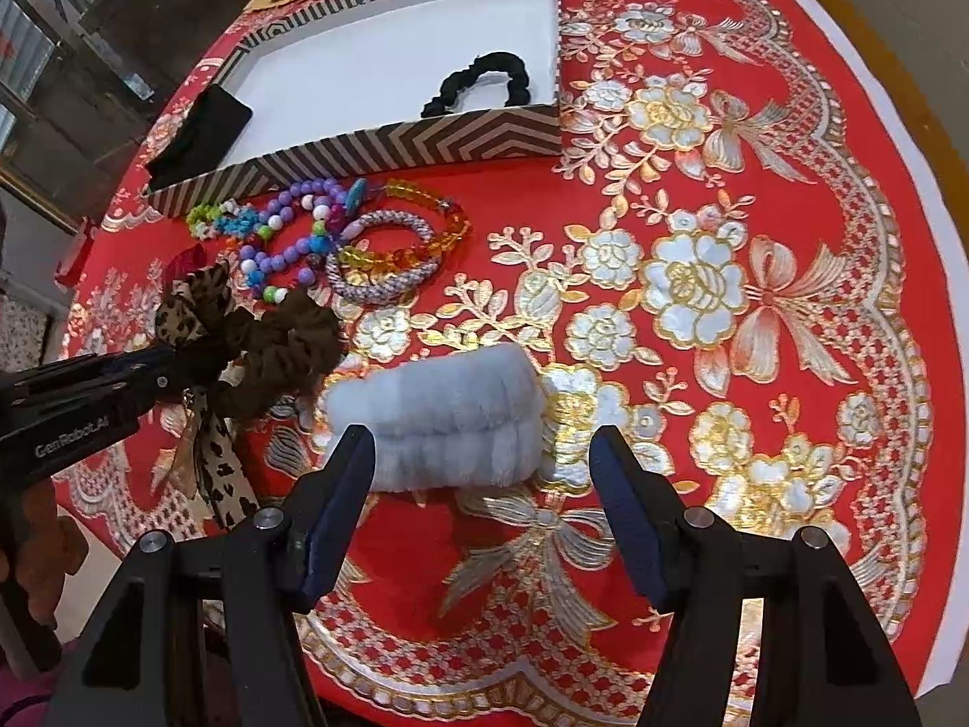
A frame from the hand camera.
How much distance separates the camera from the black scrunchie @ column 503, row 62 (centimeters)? About 21.6 centimeters from the camera.
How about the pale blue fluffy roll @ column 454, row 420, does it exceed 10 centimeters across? no
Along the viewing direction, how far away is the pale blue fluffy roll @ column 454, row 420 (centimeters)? Its depth is about 13.1 centimeters.
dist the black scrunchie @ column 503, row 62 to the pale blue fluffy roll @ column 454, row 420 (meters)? Roughly 0.208 meters.
